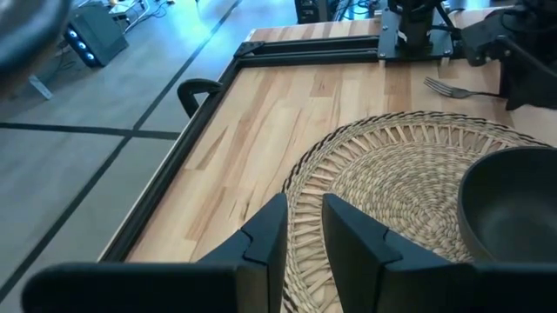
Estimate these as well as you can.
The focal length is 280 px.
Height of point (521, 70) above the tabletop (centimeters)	8
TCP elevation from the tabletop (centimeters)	23
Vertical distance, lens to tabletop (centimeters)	33
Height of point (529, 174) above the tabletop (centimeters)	6
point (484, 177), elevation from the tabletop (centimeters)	7
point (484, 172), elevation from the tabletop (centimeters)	7
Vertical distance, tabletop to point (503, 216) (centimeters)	3
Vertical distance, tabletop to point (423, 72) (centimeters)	0
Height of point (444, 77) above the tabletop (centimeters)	0
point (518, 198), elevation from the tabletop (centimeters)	4
